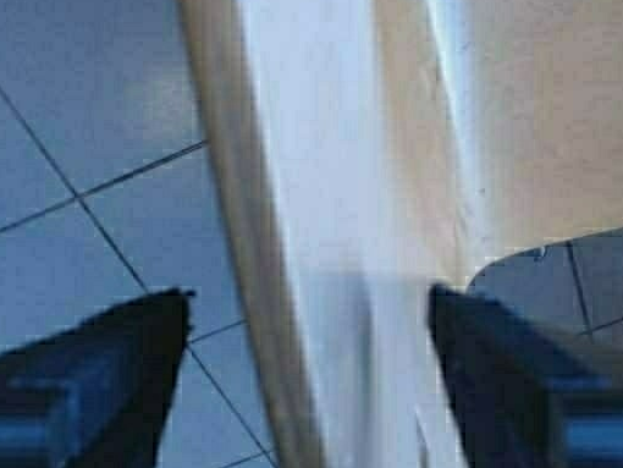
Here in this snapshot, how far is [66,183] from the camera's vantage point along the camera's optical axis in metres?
1.034

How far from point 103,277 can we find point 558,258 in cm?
65.7

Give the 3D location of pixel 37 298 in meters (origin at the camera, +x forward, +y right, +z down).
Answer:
(1.137, -0.387, 0.092)

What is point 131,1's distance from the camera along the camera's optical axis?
90.4 centimetres

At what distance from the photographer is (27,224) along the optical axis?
106.4cm

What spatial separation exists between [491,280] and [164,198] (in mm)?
496

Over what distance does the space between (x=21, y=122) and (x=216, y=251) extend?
0.994ft

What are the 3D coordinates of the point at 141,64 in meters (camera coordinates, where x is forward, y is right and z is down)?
(0.949, -0.198, -0.197)

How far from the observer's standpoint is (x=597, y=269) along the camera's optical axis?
3.927 feet

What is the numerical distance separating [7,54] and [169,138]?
20.5cm

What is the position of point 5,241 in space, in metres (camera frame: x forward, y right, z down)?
(1.077, -0.407, 0.010)

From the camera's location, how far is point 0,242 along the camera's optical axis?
1075mm

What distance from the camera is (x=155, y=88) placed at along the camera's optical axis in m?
0.966

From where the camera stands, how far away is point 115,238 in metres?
1.091

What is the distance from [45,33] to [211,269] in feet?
1.267

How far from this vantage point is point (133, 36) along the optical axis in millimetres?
928

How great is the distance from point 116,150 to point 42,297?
26.8 centimetres

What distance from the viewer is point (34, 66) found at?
936 mm
